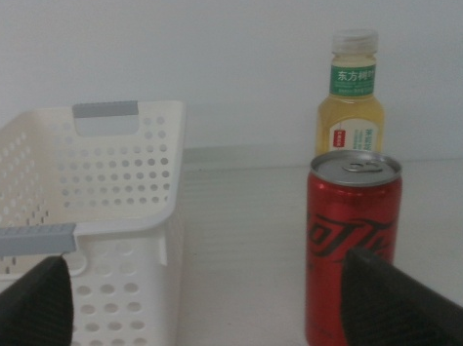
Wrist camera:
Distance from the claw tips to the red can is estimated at seventeen centimetres.
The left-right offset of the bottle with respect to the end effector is fifteen centimetres to the right.
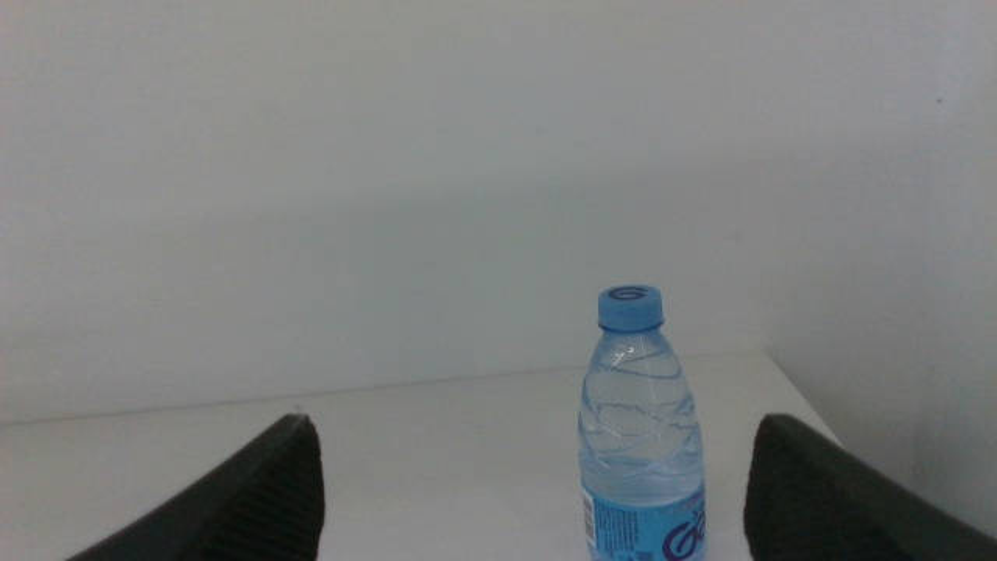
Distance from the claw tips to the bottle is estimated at twenty-four centimetres.
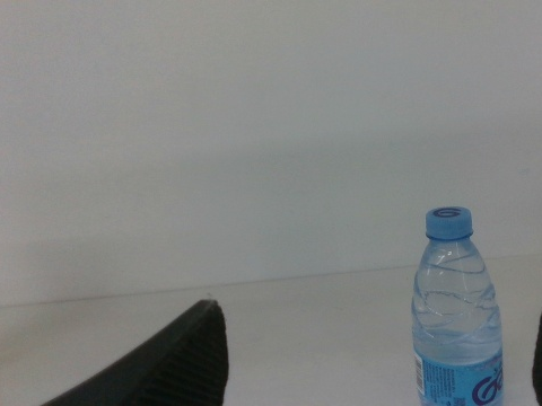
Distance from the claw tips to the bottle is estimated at twenty-five centimetres.
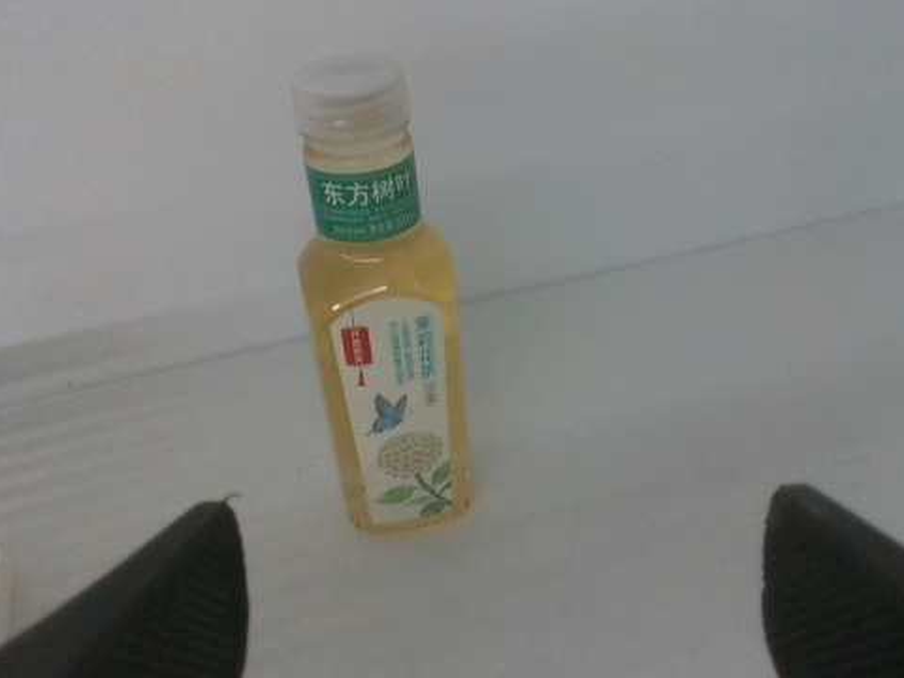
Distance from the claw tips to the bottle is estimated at twenty-two centimetres.
